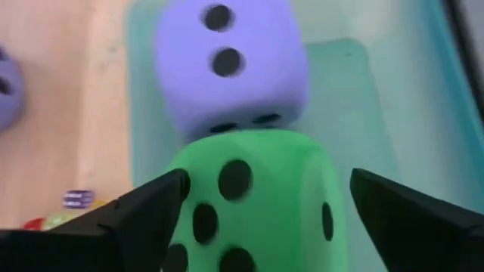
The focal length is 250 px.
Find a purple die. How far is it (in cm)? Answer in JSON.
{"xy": [232, 61], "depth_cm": 12.3}
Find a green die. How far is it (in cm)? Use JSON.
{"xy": [262, 224], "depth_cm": 9.2}
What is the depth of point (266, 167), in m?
0.10
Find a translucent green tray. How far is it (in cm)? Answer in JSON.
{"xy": [390, 116], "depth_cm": 19.3}
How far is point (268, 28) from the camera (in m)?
0.13
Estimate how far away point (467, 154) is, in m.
0.18
